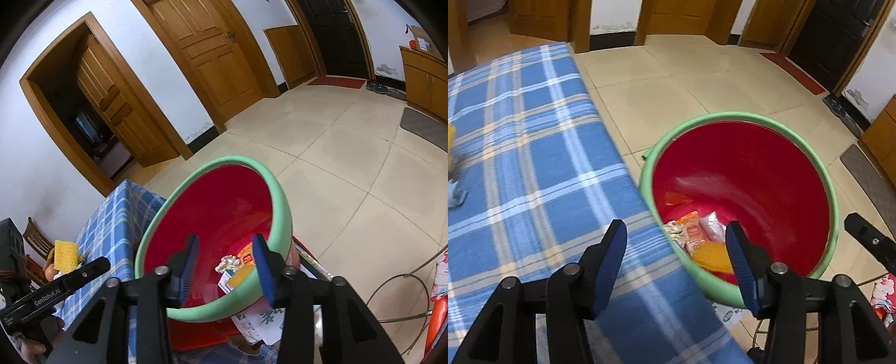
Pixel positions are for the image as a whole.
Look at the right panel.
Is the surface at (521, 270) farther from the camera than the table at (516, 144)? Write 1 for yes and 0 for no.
0
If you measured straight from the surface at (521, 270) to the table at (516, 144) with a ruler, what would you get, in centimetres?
Best guess: 11.6 centimetres.
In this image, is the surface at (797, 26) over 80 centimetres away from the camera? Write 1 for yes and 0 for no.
1
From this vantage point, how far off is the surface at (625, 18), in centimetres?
Depth: 124.8 centimetres.
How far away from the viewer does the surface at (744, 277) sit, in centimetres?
Somewhere near 8.3 centimetres.
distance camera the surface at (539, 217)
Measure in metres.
Roughly 0.147 metres from the viewpoint.
